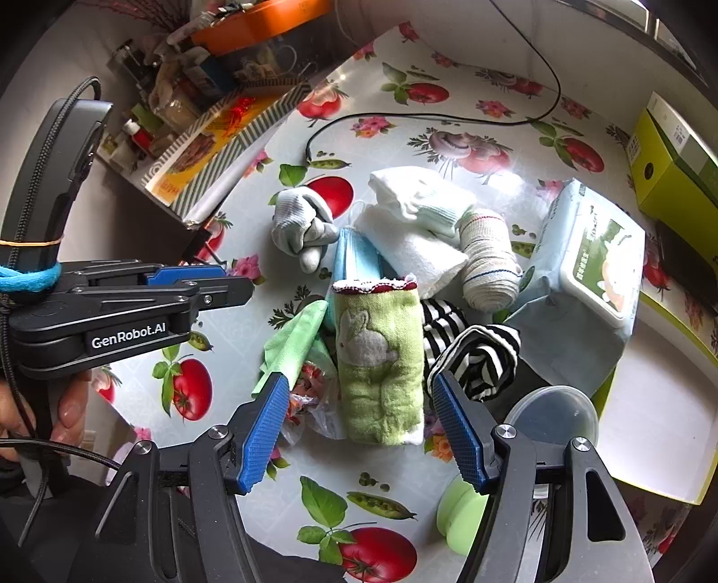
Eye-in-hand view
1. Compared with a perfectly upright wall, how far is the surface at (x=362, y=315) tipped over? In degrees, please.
62°
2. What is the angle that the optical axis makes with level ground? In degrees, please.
65°
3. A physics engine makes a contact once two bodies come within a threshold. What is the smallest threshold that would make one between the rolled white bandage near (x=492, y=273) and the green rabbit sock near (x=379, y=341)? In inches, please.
1.5 in
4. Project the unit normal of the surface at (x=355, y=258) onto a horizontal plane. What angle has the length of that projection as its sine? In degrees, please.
32°
